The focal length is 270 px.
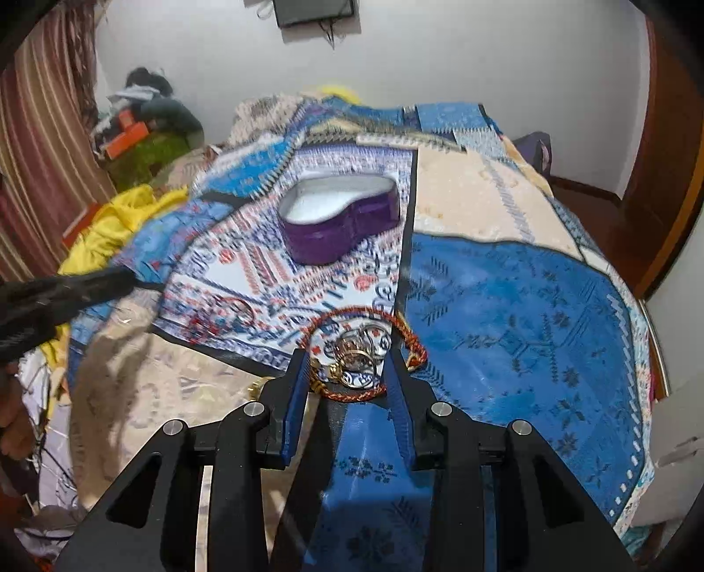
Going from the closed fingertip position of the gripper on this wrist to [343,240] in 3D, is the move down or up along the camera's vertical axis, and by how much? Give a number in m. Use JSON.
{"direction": "up", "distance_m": 0.072}

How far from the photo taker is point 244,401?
12.7 centimetres

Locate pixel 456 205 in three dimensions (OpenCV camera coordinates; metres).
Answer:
(0.107, -0.081, 0.234)

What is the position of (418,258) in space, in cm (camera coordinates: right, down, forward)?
(5.3, -2.3, 18.6)

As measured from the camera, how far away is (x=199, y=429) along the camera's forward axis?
70 millimetres

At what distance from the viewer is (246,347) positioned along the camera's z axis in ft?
0.467

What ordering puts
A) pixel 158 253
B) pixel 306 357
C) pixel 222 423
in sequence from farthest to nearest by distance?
pixel 158 253 > pixel 306 357 > pixel 222 423

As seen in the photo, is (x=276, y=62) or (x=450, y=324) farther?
(x=276, y=62)

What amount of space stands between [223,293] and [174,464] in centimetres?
13.4

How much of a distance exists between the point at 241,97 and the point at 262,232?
1.602 metres

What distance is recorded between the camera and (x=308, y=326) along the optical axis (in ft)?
0.504

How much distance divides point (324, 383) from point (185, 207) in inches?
9.33

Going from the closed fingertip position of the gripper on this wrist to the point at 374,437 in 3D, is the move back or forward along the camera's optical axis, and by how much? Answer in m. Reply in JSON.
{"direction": "back", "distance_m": 0.018}

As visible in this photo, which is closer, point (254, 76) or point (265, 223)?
point (265, 223)

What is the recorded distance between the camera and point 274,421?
0.242ft

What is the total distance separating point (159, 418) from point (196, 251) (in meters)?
0.130

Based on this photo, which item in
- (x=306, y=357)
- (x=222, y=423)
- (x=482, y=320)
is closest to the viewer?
(x=222, y=423)

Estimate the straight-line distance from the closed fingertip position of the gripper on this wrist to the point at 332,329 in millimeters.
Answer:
29

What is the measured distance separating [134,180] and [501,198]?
1.864 m

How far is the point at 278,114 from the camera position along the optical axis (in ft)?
1.805

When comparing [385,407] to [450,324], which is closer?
[385,407]

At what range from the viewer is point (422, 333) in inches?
5.78

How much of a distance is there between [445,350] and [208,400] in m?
0.128

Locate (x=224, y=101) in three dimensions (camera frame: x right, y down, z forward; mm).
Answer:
(-735, -1169, 1260)

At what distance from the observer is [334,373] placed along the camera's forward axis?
13.5cm

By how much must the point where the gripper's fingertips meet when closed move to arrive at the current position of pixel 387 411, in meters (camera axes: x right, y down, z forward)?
(0.020, 0.021, -0.009)

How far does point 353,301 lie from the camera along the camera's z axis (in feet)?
0.545
